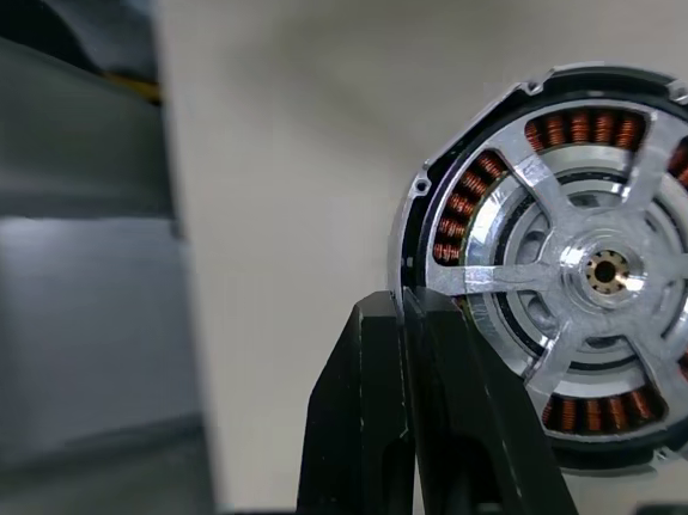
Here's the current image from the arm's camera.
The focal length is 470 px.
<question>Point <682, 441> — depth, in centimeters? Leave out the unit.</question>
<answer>9.5</answer>
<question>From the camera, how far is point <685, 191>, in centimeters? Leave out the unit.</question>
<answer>9.6</answer>
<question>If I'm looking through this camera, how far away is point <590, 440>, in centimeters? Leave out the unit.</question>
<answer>9.9</answer>
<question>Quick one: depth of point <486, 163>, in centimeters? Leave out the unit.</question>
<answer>10.3</answer>
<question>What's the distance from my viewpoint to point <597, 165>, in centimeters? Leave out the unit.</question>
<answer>9.8</answer>
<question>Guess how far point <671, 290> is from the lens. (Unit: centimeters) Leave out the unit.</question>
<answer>9.6</answer>
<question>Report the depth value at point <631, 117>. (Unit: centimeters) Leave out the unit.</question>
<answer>9.9</answer>
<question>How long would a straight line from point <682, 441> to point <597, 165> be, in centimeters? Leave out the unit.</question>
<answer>5.9</answer>
